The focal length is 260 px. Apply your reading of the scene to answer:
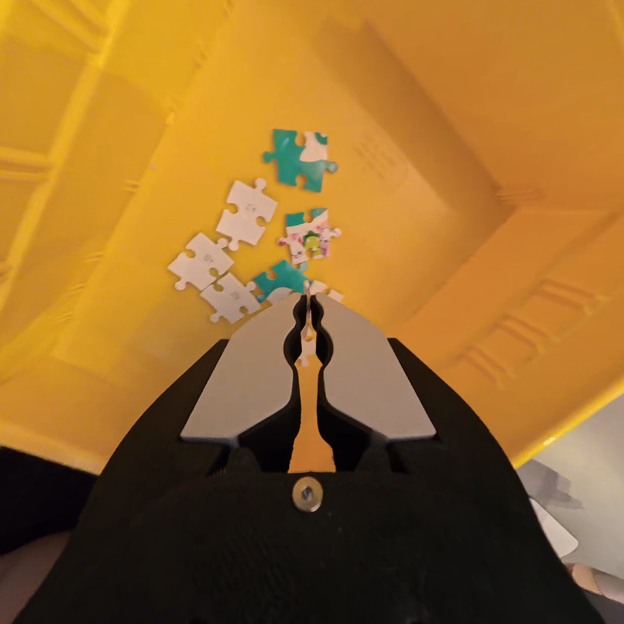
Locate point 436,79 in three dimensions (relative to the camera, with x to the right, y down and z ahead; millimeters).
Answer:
(60, -112, 126)

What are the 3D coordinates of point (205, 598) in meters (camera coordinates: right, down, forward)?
(-0.016, 0.042, 0.039)

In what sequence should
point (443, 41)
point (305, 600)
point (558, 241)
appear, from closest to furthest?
point (305, 600) → point (443, 41) → point (558, 241)

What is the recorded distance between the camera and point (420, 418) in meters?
0.068

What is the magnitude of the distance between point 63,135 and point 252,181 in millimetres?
76

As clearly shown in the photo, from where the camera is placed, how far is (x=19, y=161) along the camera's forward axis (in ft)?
0.269

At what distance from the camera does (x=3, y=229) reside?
9.2cm

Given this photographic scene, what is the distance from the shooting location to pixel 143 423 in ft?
0.221

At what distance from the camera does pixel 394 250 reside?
0.169 m

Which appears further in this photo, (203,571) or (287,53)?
(287,53)

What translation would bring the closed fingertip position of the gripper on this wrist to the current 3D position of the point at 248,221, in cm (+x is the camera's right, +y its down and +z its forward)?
(-3.5, -4.5, 0.5)

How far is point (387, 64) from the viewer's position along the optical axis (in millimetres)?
130

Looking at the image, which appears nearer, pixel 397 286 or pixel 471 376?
pixel 471 376

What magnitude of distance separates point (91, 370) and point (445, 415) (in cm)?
21.4

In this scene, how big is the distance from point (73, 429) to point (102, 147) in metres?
0.155

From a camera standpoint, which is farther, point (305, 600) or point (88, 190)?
point (88, 190)

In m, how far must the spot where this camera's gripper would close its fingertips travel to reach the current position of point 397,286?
0.070

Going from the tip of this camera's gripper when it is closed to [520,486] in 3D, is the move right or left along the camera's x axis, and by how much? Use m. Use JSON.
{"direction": "right", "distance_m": 0.045}

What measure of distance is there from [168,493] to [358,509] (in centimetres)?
3.8

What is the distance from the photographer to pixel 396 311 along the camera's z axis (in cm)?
18.7

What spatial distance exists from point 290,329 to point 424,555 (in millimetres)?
72

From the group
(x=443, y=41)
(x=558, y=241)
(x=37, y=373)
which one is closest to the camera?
(x=443, y=41)

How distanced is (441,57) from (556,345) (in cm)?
13.6

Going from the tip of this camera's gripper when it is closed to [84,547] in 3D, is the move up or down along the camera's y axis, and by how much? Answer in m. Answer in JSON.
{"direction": "down", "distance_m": 0.049}

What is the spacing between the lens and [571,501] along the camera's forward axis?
1.232 feet

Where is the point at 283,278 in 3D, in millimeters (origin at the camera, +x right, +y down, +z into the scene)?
(-18, -21, 166)

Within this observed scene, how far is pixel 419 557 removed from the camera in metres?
0.042
